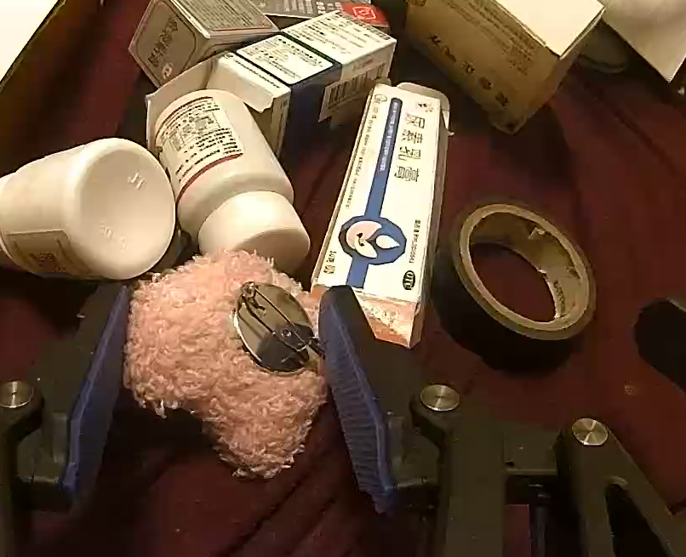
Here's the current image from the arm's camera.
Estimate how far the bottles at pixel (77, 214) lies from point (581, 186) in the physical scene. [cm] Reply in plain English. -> A string stretched from point (581, 186) to the bottles at pixel (77, 214) would measure 20.8 cm.
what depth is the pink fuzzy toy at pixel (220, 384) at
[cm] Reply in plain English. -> The pink fuzzy toy at pixel (220, 384) lies at roughly 11.6 cm from the camera.
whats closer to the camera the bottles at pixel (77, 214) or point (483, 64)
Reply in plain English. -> Looking at the bottles at pixel (77, 214) and point (483, 64), what sits nearer the lens is the bottles at pixel (77, 214).
